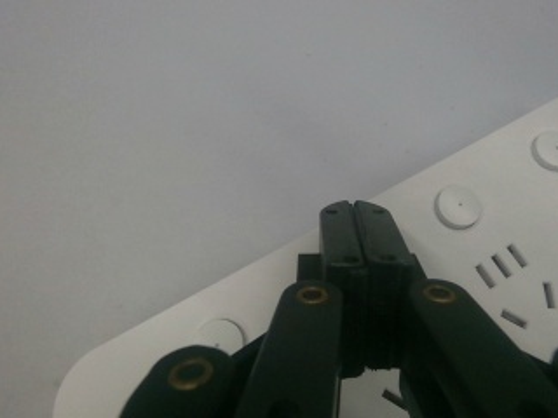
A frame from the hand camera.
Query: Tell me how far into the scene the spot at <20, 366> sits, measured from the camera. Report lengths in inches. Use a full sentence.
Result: Looking through the camera, the spot at <20, 366> is about 5.5 in away.
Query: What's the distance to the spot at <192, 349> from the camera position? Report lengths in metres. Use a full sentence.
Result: The z-distance from the camera to the spot at <192, 349> is 0.062 m.
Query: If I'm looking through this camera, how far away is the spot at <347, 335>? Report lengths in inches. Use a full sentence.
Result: The range from the camera to the spot at <347, 335> is 2.9 in.
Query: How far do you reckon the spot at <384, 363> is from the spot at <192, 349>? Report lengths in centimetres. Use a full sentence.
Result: The direct distance between the spot at <384, 363> and the spot at <192, 349> works out to 3.9 cm.
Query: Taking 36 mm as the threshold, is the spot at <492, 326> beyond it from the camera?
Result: yes
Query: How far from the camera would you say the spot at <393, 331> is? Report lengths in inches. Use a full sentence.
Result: The camera is separated from the spot at <393, 331> by 2.9 in.
